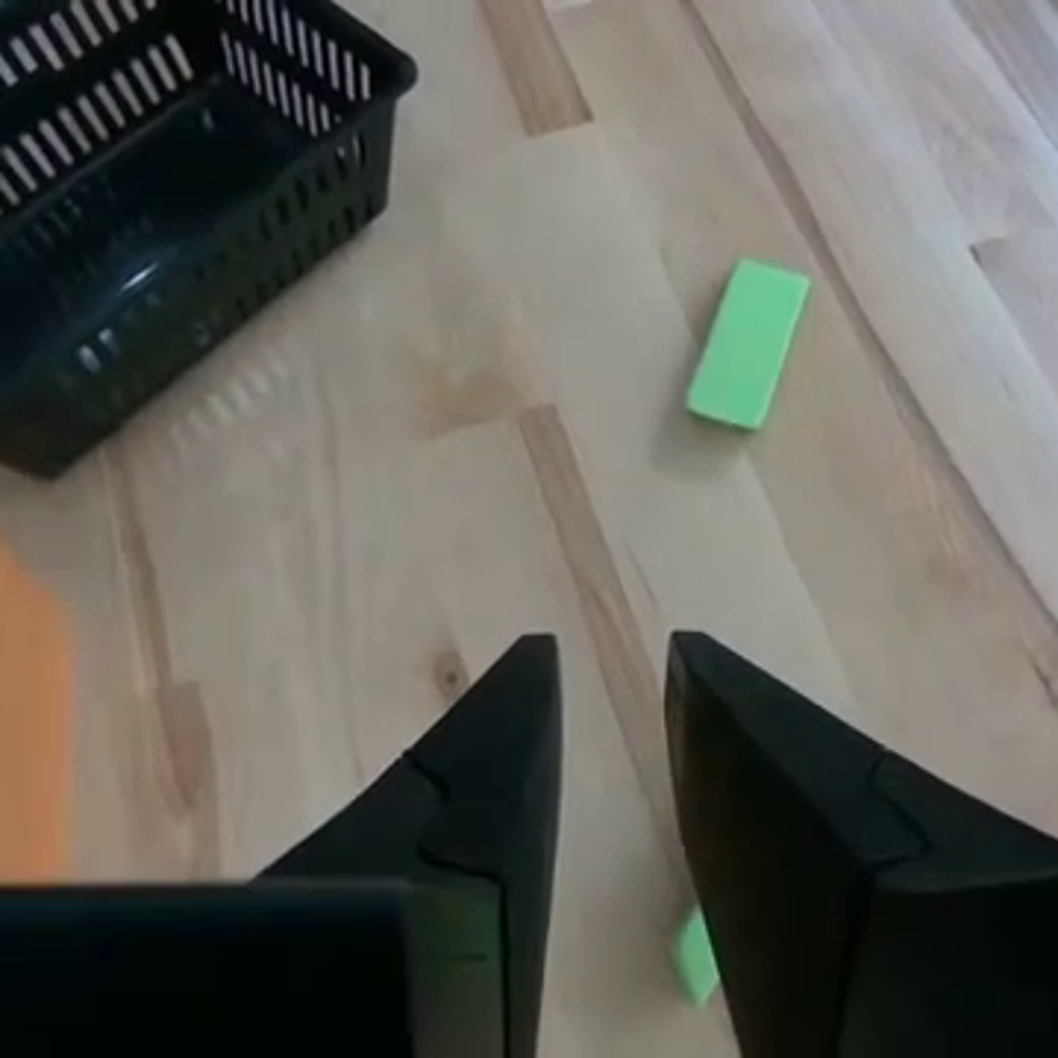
the green block at (762, 304) width across: 21mm.
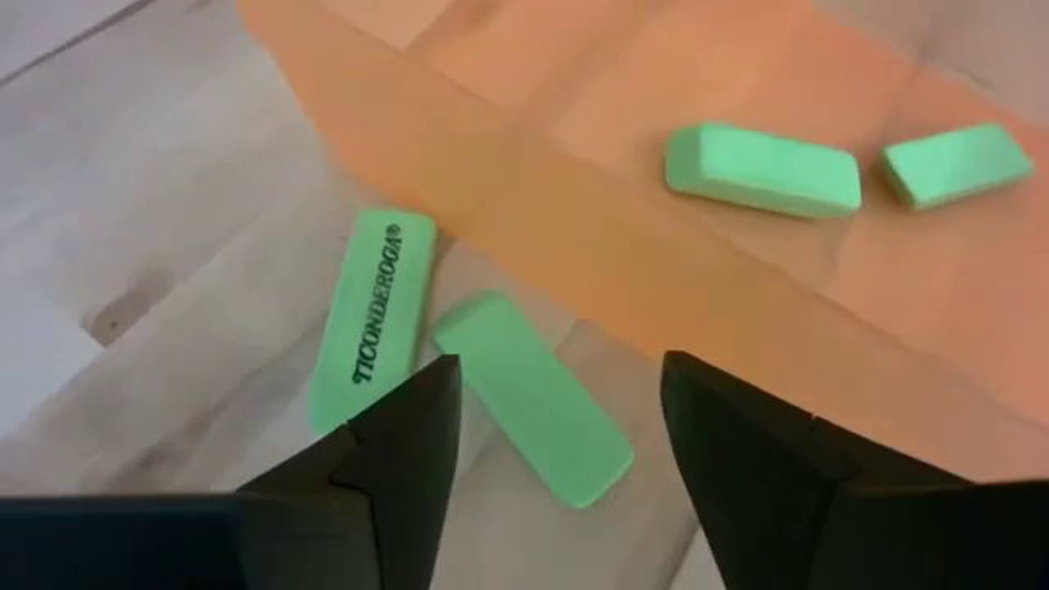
the bright green block at (751, 169) width across: 22mm.
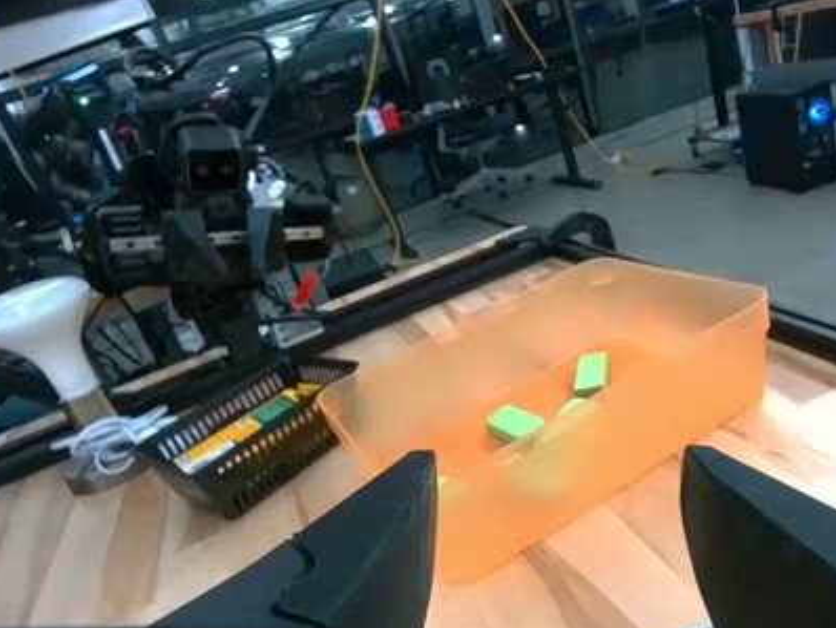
the computer tower at (788, 124) width across: 435mm.
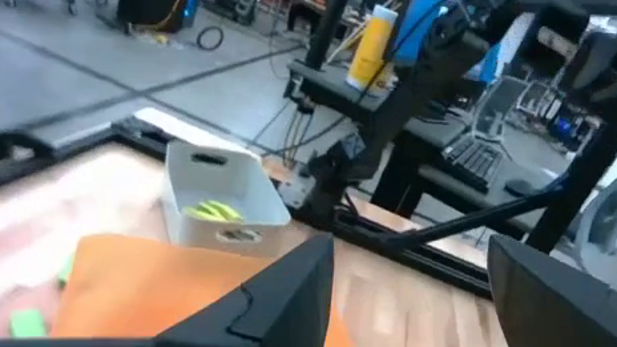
the box at (210, 173) width across: 164mm.
